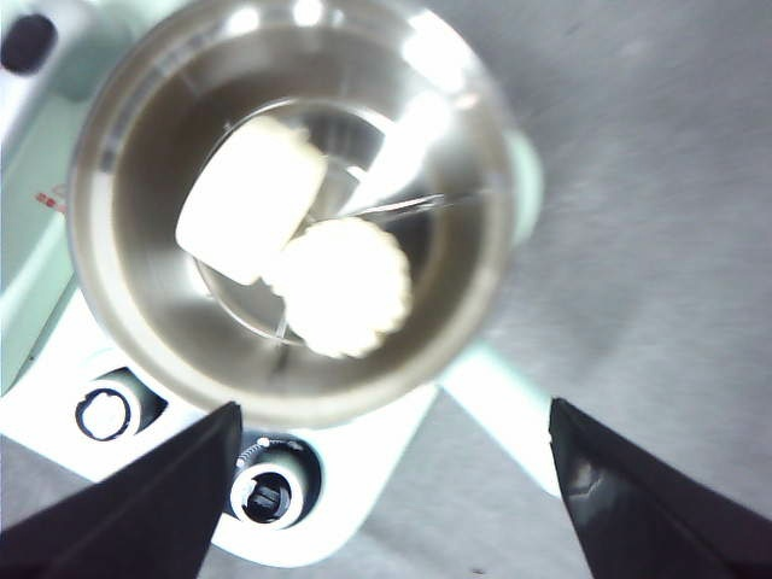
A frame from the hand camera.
The TCP reaches the smooth loaf after a tool-frame translation of 5.2 cm to the left, 3.2 cm up and 8.7 cm forward.
The ridged dome is located 9.1 cm from the end effector's fingertips.
The distance separating the steamer from the fingertips is 11.9 cm.
